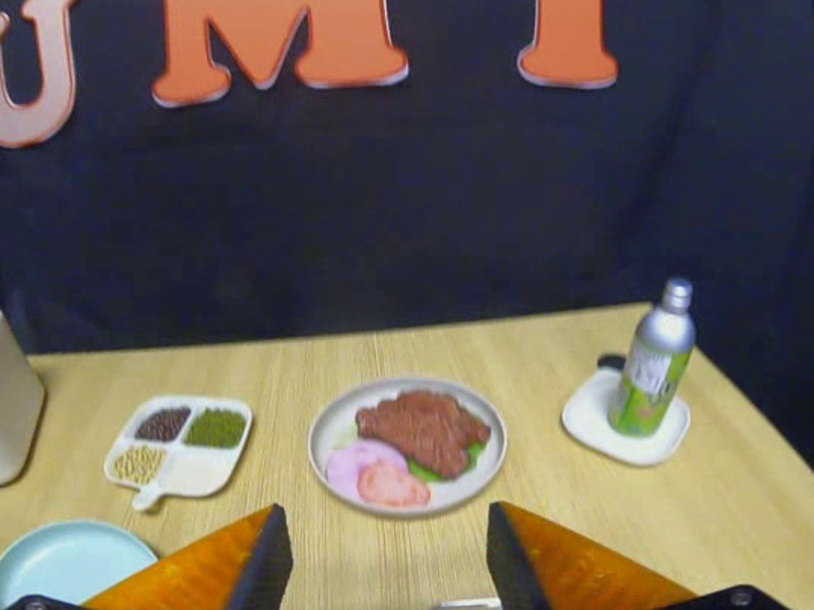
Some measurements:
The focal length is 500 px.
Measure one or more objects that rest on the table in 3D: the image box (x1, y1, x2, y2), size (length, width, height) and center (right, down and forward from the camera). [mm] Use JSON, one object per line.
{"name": "white divided dish", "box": [103, 396, 252, 512], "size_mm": [171, 111, 18], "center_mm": [-238, 204, 481]}

